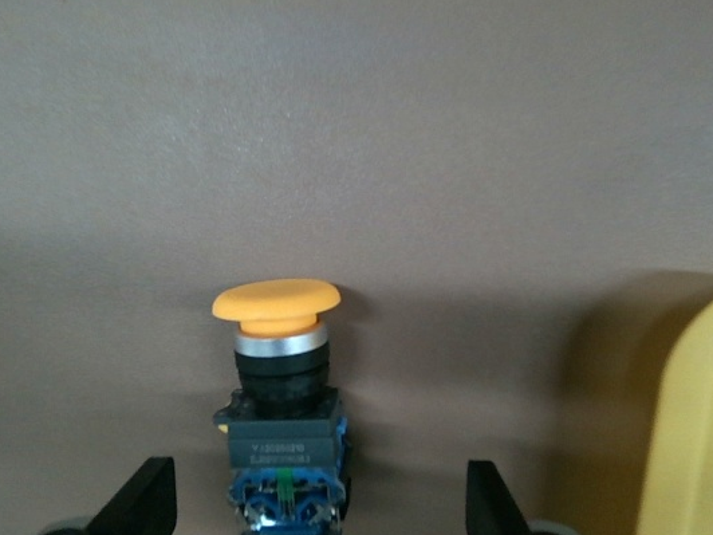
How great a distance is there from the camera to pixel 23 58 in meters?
0.180

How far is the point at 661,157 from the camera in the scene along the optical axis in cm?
16.6

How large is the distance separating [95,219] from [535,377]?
0.162m

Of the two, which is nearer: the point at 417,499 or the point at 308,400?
the point at 308,400

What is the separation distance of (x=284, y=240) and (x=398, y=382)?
0.063 metres

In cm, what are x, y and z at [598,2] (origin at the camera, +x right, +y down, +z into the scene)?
(7.6, -8.4, 16.5)

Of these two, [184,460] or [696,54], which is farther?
[184,460]

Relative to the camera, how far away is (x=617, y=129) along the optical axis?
166mm

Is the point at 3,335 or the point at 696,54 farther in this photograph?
the point at 3,335

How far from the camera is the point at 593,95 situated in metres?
0.167

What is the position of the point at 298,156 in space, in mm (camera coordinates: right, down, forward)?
(-20, -37, 176)

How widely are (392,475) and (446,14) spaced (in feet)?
0.515

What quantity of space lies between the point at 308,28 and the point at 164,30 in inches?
1.93

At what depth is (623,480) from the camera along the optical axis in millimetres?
174

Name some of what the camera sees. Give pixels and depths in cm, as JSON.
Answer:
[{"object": "dark-bodied yellow-capped button", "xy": [280, 405], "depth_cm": 15.4}]

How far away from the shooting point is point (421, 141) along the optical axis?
172 millimetres

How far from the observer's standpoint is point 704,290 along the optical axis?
0.166 metres

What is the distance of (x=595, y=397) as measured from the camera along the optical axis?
172 millimetres
